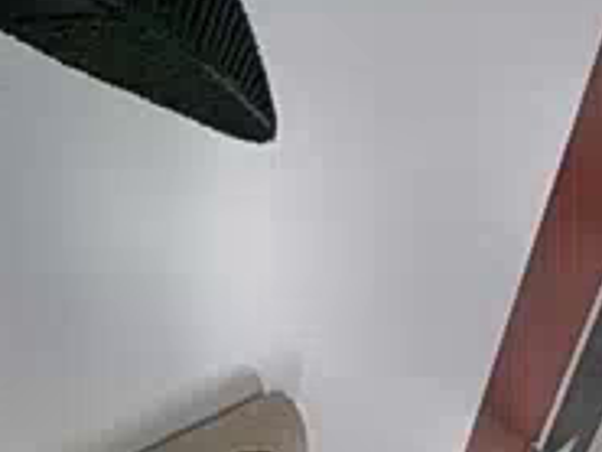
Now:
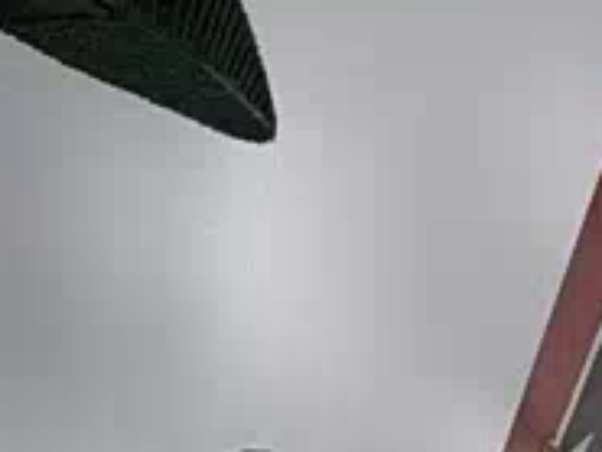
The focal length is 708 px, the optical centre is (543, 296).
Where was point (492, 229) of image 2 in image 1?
[443, 224]
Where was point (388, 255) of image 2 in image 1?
[332, 247]
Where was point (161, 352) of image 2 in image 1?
[87, 340]
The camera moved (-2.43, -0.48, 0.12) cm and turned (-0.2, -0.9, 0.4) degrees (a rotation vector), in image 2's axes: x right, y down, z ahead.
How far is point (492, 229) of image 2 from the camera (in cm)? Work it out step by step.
Same point in image 1: (443, 224)
Lens distortion: small
With the camera's turn undone = (443, 224) rotated by (0.2, 0.9, -0.4) degrees = (454, 222)
Shift in x = 454 - 492 = -38 px
Pixels from centre = 454 - 543 = -89 px
Depth = (focal length * move right - pixels from centre * move ahead) / shift = (708 * (-2.43) - (-89) * 0.12) / (-38) = (-1720.44 - (-10.68)) / (-38) = -1709.76 / (-38) = 45.0 cm
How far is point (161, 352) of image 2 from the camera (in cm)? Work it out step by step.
Same point in image 1: (87, 340)
Lens distortion: small
With the camera's turn undone = (87, 340) rotated by (0.2, 0.9, -0.4) degrees = (103, 340)
Shift in x = 103 - 161 = -58 px
Pixels from centre = 103 - 543 = -440 px
Depth = (focal length * move right - pixels from centre * move ahead) / shift = (708 * (-2.43) - (-440) * 0.12) / (-58) = (-1720.44 - (-52.8)) / (-58) = -1667.64 / (-58) = 28.8 cm
